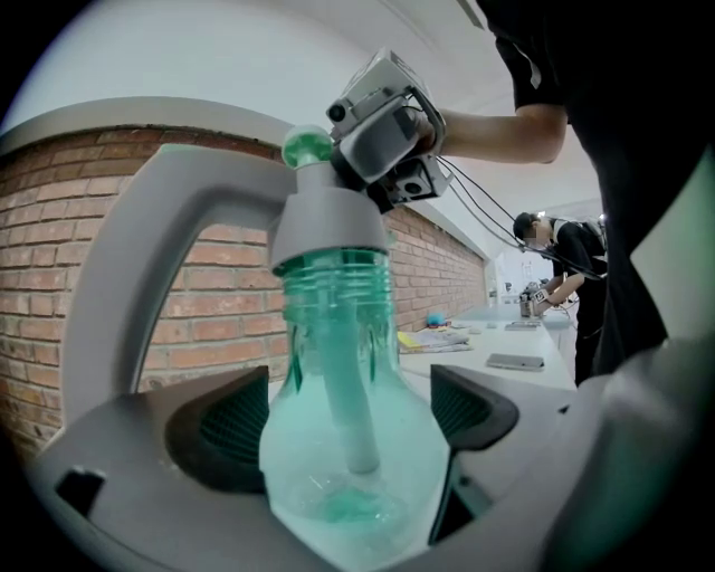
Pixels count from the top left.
<question>Would you say the spot at (x=404, y=308) or the spot at (x=231, y=275) is farther from the camera?
A. the spot at (x=404, y=308) B. the spot at (x=231, y=275)</question>
<answer>A</answer>
<question>Kindly provide the distance between the spot at (x=423, y=229) and the spot at (x=404, y=308).
A. 95.3 centimetres B. 162.4 centimetres C. 32.8 centimetres D. 55.9 centimetres</question>
<answer>D</answer>
<question>Of the two, the spot at (x=423, y=229) and the spot at (x=399, y=189), which one is farther back?
A. the spot at (x=399, y=189) B. the spot at (x=423, y=229)</question>
<answer>B</answer>
